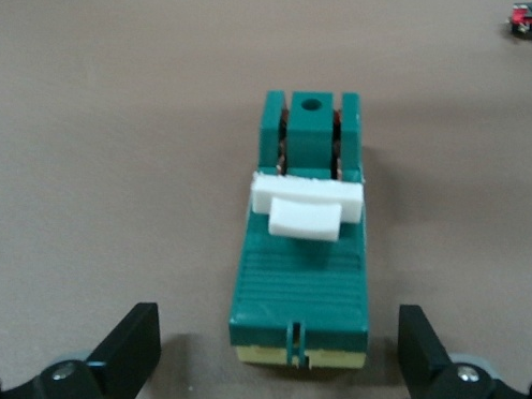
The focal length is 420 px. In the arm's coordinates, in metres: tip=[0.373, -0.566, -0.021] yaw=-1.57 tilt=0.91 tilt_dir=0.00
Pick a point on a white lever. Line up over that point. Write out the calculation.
White lever: pixel (308, 208)
Spot straight below the gripper: (278, 329)
Gap right in the picture ≈ 0.013 m
Gap up in the picture ≈ 0.015 m
Picture right, in the arm's axes = (cos(yaw), sin(yaw)) = (cos(-1.57), sin(-1.57)) = (0.001, -1.000)
Picture up, in the arm's axes = (-sin(yaw), cos(yaw)) = (1.000, 0.001)
Move = gap right × picture right + gap up × picture up = 0.013 × (0.001, -1.000) + 0.015 × (1.000, 0.001) = (0.015, -0.013) m
Target = tip + move = (0.373, -0.566) + (0.015, -0.013) = (0.388, -0.579) m
Length of the move = √(0.015² + (-0.013)²) = 0.01985 m
Lined up before moving (within 0.02 m)? 0.01985 < 0.02, so yes
